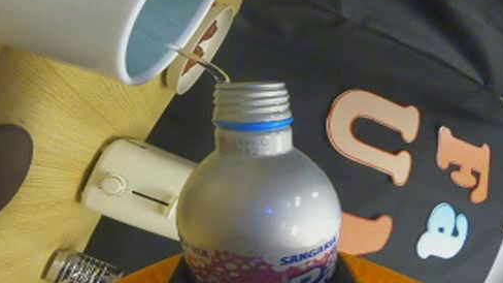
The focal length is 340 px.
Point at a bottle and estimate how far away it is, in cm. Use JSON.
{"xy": [260, 205], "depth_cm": 10.6}
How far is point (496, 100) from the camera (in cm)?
100.2
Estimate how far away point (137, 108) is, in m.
0.537
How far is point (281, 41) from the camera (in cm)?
89.3
